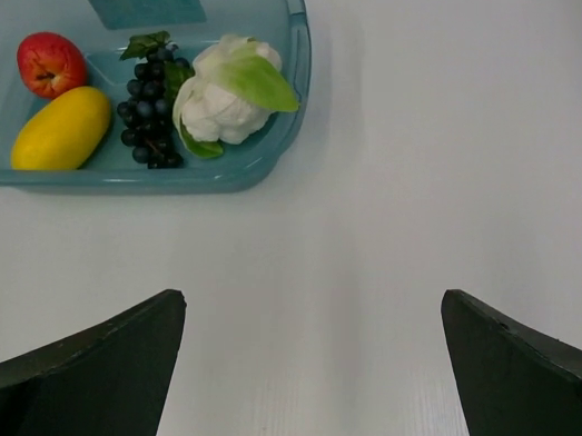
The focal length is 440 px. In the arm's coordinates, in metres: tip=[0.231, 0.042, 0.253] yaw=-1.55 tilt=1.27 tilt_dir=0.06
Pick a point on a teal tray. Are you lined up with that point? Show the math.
Teal tray: at (301, 46)
Going straight down, the gripper lands at: (341, 369)
Error right in the image ≈ -0.030 m
Error up in the image ≈ 0.276 m
Image right, in the arm's axes = (cos(yaw), sin(yaw)) = (cos(-1.55), sin(-1.55)) = (0.021, -1.000)
Image up, in the arm's axes = (-sin(yaw), cos(yaw)) = (1.000, 0.021)
Move = error right * image right + error up * image up = -0.030 * (0.021, -1.000) + 0.276 * (1.000, 0.021) = (0.275, 0.036) m
Target = tip + move = (0.231, 0.042) + (0.275, 0.036) = (0.506, 0.078) m
Distance to move = sqrt(0.275^2 + 0.036^2) = 0.277 m
Lined up (within 0.02 m)? 0.277 >= 0.02, so no
